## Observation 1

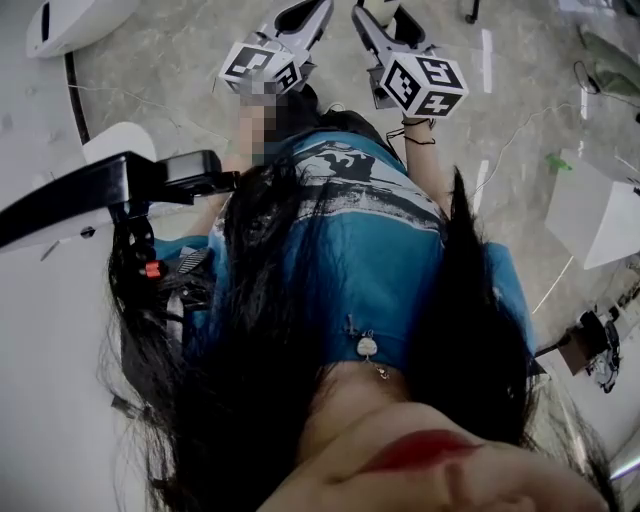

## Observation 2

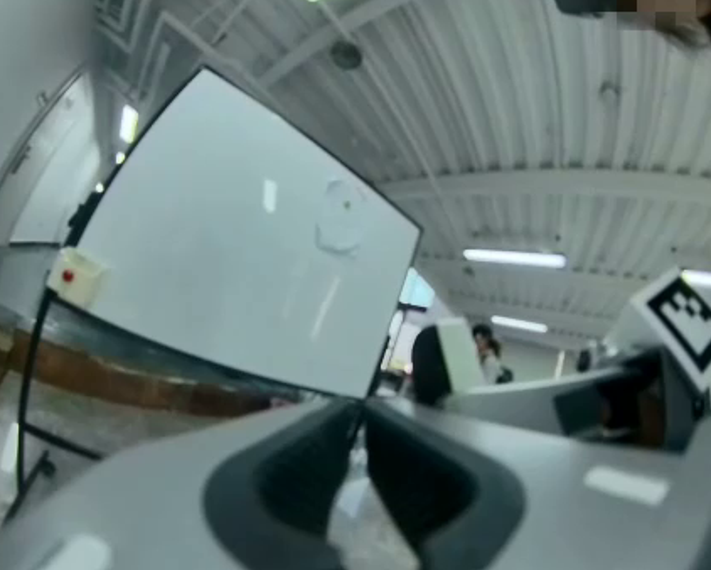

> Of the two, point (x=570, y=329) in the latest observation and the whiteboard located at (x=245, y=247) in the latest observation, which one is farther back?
point (x=570, y=329) in the latest observation
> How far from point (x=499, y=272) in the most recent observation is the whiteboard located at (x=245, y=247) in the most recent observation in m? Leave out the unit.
4.00
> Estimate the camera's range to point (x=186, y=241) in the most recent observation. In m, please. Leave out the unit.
0.69
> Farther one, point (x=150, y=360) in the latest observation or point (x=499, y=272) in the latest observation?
point (x=499, y=272) in the latest observation
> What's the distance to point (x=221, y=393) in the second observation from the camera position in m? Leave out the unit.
1.90
